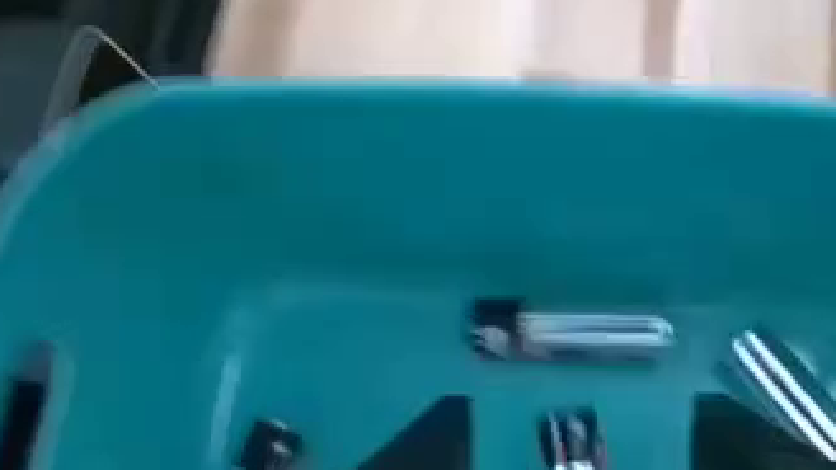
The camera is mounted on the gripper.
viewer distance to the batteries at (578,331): 8.1 in.
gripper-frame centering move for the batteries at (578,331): Right by 0.4 in and down by 1.0 in.
